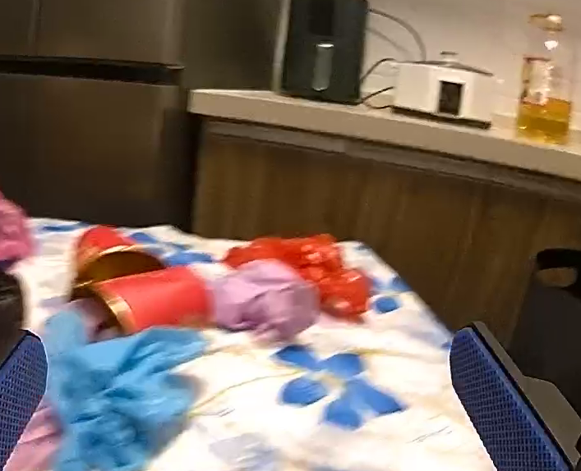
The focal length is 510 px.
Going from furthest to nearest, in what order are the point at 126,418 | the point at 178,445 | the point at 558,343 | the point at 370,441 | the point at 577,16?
the point at 577,16 → the point at 558,343 → the point at 370,441 → the point at 178,445 → the point at 126,418

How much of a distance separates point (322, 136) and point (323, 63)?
322 mm

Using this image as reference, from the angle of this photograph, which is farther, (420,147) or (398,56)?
(398,56)

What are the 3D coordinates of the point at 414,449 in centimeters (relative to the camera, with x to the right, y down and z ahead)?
(7.8, 13.3, 28.5)

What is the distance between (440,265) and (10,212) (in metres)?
0.833

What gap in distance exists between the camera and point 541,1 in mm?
1275

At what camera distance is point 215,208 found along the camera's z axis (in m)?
1.117

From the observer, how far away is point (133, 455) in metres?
0.240

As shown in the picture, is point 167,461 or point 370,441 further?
point 370,441

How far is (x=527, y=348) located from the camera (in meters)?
0.413

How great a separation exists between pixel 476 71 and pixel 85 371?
1154mm

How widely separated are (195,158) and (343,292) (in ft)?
2.391

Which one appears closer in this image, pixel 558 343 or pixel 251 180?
pixel 558 343

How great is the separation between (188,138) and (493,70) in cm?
93.5

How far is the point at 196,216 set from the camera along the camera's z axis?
3.728ft

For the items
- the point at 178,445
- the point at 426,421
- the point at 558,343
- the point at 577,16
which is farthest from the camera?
the point at 577,16

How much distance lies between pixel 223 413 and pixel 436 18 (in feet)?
4.625

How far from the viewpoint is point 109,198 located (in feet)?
3.384

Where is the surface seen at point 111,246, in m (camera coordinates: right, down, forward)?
(-0.138, 0.010, 0.370)

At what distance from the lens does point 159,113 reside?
0.951 metres

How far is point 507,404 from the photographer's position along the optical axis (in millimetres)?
87

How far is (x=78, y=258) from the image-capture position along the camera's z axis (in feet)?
1.211

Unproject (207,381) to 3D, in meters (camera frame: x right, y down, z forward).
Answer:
(-0.054, 0.098, 0.321)
